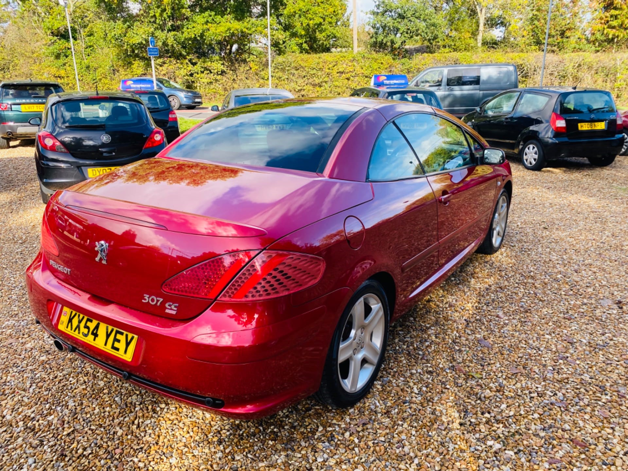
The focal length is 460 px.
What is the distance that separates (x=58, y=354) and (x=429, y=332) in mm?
2449

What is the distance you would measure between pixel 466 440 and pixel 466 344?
3.12 ft

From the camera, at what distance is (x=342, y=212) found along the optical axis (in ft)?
7.07

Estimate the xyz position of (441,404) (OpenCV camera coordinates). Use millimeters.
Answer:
(692, 916, 2508)

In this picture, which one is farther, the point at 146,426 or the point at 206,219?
the point at 146,426

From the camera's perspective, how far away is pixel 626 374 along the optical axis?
2787 millimetres

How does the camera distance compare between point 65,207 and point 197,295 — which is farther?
point 65,207

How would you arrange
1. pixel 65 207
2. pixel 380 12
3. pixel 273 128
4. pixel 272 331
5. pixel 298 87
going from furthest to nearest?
pixel 380 12 → pixel 298 87 → pixel 273 128 → pixel 65 207 → pixel 272 331

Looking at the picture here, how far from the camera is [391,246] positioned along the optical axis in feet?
8.14

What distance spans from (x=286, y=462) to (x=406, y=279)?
1207mm

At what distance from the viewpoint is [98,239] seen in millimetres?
1995

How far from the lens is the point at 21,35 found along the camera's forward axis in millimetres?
34375

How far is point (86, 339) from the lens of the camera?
208 cm

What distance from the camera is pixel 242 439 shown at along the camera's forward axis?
7.30 feet

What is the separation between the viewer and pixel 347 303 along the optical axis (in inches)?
83.9

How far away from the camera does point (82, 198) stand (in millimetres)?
2201

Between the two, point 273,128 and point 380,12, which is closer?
point 273,128

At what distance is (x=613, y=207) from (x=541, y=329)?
14.5 ft

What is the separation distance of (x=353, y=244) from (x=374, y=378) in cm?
88

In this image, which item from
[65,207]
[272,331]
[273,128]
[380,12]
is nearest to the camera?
[272,331]

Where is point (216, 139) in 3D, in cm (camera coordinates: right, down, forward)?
(-62, -61, 293)

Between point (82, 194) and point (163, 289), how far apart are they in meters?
0.78

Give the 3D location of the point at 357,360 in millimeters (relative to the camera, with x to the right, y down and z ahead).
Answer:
(231, 656, 2420)
